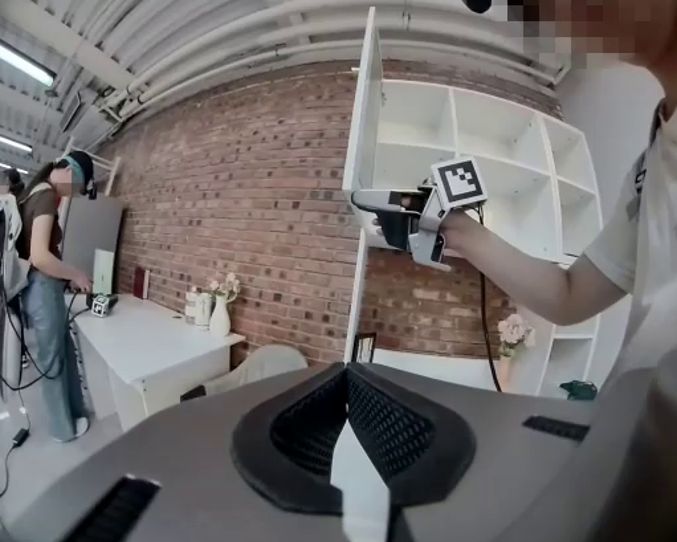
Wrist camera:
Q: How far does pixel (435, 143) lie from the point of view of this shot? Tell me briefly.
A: Depth: 76.7 cm.
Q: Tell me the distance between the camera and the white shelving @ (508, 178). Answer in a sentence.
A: It's about 58.5 cm away.
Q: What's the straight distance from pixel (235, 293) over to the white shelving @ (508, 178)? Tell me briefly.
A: roughly 128.3 cm
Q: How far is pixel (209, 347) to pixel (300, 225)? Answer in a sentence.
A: I'd say 69.4 cm.
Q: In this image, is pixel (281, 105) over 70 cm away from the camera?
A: yes
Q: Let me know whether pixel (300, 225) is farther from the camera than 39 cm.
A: yes
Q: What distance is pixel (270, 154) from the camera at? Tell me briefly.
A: About 100.8 cm from the camera.
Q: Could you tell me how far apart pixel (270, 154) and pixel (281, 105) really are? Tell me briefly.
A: 38.9 cm
